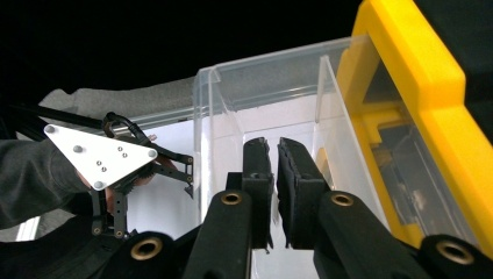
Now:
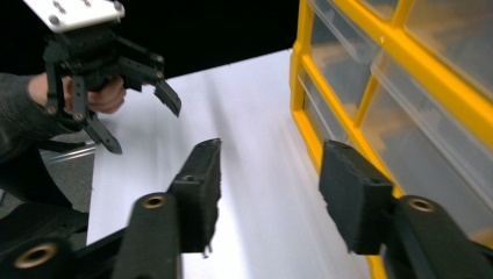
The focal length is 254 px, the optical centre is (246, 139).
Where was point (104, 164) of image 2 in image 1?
[136, 214]
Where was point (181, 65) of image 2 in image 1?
[215, 53]
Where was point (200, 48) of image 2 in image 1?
[235, 36]
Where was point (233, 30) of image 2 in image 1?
[270, 19]
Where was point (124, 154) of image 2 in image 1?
[155, 205]
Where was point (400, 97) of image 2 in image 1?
out of view
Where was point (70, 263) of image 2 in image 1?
on the gripper
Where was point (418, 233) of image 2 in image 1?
on the gripper
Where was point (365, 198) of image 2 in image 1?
on the gripper
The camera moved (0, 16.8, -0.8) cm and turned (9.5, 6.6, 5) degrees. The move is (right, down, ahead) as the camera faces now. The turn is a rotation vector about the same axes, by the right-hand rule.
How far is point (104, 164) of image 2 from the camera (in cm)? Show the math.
Match in image 1: (136, 214)
Lens distortion: small
Corrected for the turn = (136, 214) rotated by (-9.5, -6.6, -5) degrees = (100, 281)
Shift in y = 281 − 164 = 117 px
Pixels from centre = 281 − 139 = 142 px
Depth = (focal length × move down − pixels from centre × move ahead) ÷ shift = (254 × 16.8 − 142 × (-0.8)) ÷ 117 = (4267.2 − (-113.6)) ÷ 117 = 4380.8 ÷ 117 = 37.4 cm
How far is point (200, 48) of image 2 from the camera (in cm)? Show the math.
Match in image 1: (235, 36)
Lens distortion: small
Corrected for the turn = (235, 36) rotated by (-9.5, -6.6, -5) degrees = (200, 84)
Shift in y = 84 − 48 = 36 px
Pixels from centre = 84 − 139 = -55 px
Depth = (focal length × move down − pixels from centre × move ahead) ÷ shift = (254 × 16.8 − (-55) × (-0.8)) ÷ 36 = (4267.2 − 44) ÷ 36 = 4223.2 ÷ 36 = 117.3 cm
